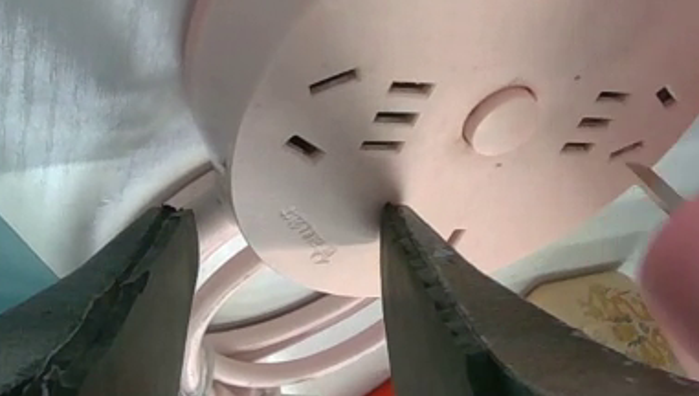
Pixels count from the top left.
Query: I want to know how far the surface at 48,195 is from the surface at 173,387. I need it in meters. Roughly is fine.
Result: I'd say 0.05 m.
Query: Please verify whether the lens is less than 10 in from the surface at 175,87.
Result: yes
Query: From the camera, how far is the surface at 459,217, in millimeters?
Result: Looks like 155 mm.
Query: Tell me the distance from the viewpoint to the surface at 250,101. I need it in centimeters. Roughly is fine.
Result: It's roughly 11 cm from the lens.
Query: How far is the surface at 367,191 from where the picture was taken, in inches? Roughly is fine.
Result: 5 in.
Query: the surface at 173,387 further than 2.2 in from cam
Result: yes
